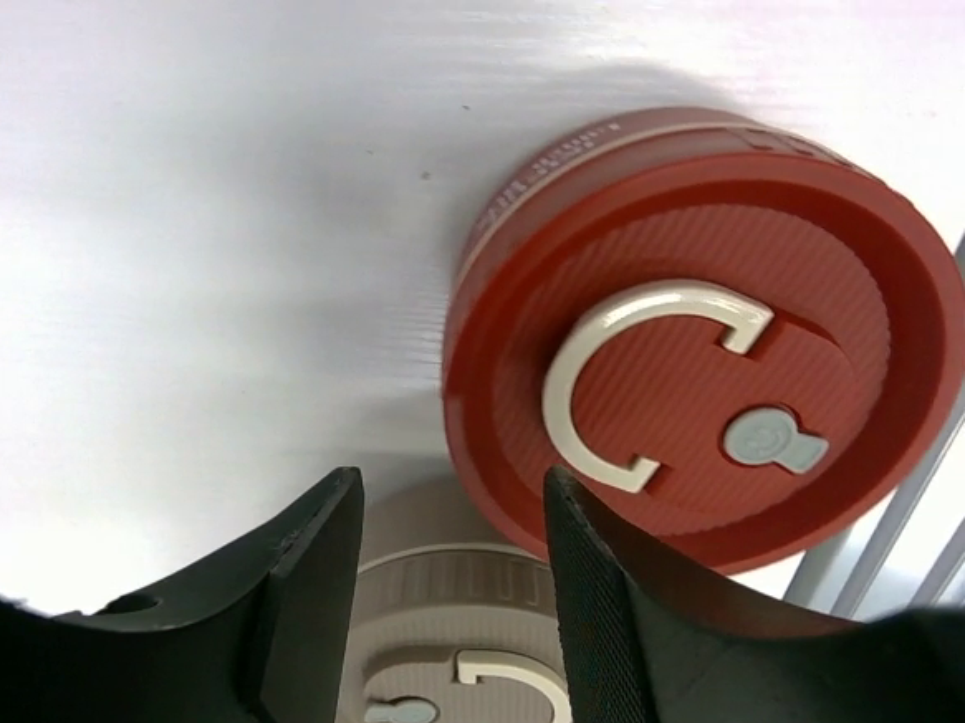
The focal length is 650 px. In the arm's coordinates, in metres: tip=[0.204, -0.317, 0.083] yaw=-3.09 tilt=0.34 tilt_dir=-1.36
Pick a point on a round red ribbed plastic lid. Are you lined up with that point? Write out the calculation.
Round red ribbed plastic lid: pixel (705, 318)
Where the gripper would land: (450, 458)
Offset right in the image ≈ 0.054 m
Offset up in the image ≈ 0.037 m
Image right, in the arm's axes = (cos(yaw), sin(yaw)) = (cos(-3.09), sin(-3.09)) = (-0.999, -0.052)
Image up, in the arm's axes = (-sin(yaw), cos(yaw)) = (0.052, -0.999)
Move = offset right · image right + offset up · image up = 0.054 · (-0.999, -0.052) + 0.037 · (0.052, -0.999) = (-0.052, -0.040) m
Goal = tip + move = (0.204, -0.317) + (-0.052, -0.040) = (0.152, -0.357) m
Distance to move = √((-0.052)² + (-0.040)²) = 0.066 m
Lined up (within 0.02 m)? 0.066 ≥ 0.02, so no
